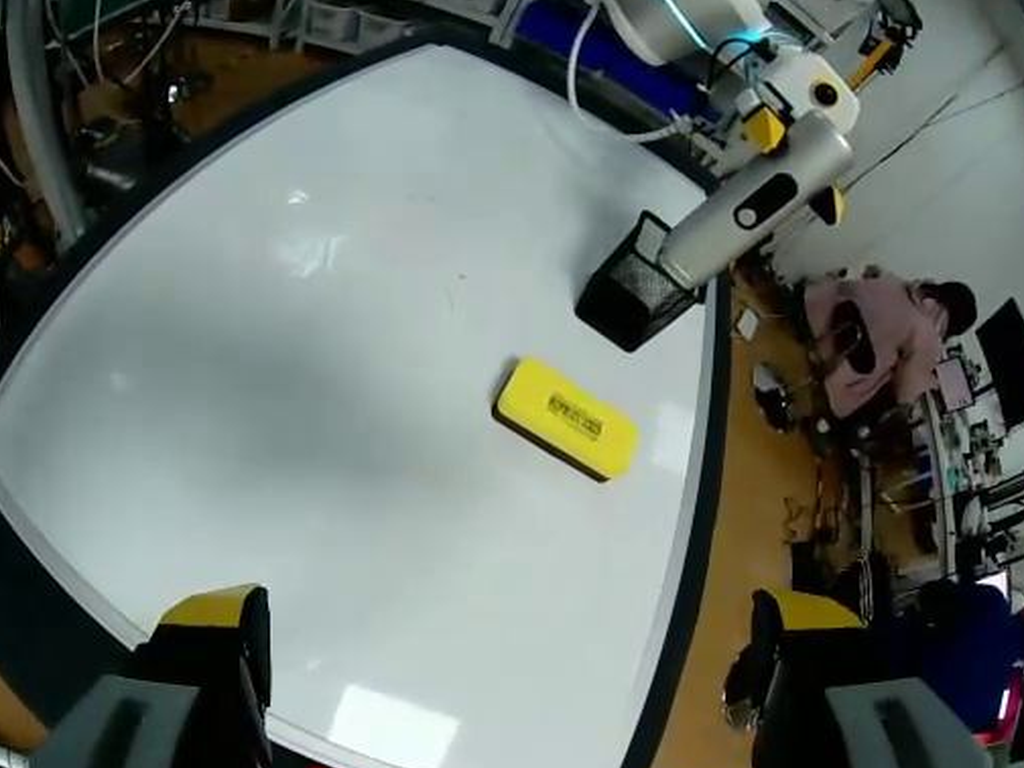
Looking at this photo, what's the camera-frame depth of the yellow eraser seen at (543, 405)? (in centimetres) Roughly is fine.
31 cm
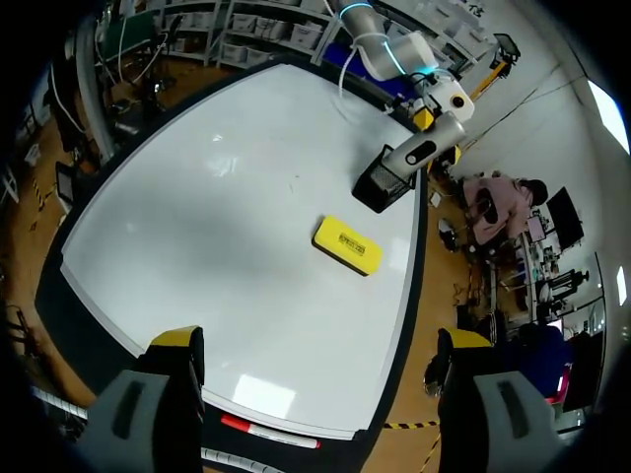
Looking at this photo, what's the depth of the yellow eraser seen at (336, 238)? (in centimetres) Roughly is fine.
31 cm
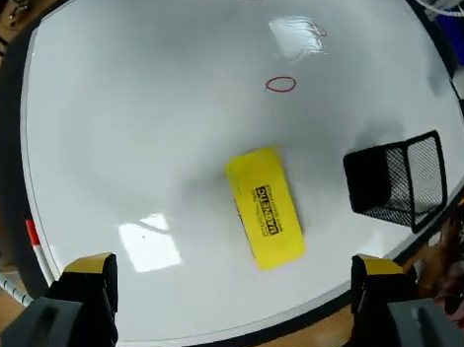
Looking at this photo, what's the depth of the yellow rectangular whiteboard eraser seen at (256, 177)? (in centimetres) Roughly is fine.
18 cm
